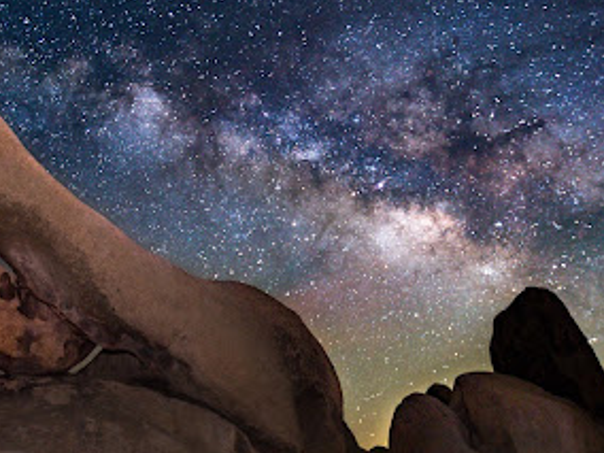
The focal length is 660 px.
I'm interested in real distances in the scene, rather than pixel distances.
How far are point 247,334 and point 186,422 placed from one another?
191cm

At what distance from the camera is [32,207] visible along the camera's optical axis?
9523 mm

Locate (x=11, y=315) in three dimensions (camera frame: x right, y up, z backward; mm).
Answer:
(-5520, -1701, -11825)

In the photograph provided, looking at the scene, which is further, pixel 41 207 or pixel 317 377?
pixel 317 377

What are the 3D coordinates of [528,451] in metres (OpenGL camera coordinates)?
(3.74, -3.83, -11.45)

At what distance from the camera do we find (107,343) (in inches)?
431

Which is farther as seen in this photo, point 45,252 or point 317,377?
point 317,377

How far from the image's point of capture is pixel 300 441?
11886 mm

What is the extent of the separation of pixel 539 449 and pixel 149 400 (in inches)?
262

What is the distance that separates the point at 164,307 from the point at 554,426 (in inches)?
271

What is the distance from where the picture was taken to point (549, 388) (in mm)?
18633

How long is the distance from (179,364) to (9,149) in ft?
14.5

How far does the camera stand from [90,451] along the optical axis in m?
9.65

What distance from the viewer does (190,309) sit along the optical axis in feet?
36.6

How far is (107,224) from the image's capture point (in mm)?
10585

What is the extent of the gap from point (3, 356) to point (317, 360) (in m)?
6.04

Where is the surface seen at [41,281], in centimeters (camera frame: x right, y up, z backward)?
(-431, -92, -1037)

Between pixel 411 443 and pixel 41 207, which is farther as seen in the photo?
pixel 411 443

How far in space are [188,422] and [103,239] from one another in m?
3.53

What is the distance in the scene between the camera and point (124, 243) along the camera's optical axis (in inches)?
420

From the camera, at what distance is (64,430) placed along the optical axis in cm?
987
